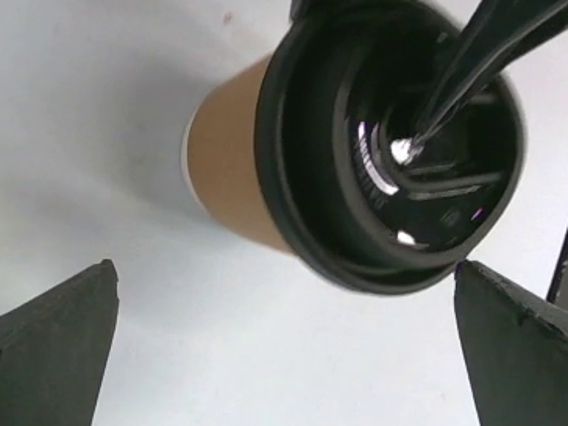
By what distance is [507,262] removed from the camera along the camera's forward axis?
1.109 ft

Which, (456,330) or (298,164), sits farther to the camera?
(456,330)

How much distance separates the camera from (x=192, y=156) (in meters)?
0.23

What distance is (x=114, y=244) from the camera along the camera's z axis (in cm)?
22.4

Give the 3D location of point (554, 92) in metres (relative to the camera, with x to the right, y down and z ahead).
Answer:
(0.160, -0.071, 0.356)

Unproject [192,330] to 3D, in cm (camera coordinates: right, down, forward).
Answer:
(-3.6, 4.6, 24.1)

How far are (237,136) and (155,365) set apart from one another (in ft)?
0.35

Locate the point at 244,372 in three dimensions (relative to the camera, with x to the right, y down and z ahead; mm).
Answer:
(-17, 66, 254)

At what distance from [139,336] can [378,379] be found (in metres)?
0.12

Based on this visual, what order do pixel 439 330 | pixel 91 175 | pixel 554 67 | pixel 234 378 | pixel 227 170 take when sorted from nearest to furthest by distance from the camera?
pixel 227 170 < pixel 91 175 < pixel 234 378 < pixel 439 330 < pixel 554 67

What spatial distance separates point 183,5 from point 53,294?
149mm

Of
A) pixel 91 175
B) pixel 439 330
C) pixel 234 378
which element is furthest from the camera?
pixel 439 330

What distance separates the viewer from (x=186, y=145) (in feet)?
0.78

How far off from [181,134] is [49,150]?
5.0 centimetres

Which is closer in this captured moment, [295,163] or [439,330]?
[295,163]

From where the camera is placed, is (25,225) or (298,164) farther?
(25,225)

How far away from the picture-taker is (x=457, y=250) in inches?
6.82

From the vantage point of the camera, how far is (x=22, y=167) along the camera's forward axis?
207mm

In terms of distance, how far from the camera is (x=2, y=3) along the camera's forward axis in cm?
20.2

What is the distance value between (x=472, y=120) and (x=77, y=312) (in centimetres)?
11.7

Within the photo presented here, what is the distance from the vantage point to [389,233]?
15.9 cm

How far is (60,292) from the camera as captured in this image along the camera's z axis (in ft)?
0.40
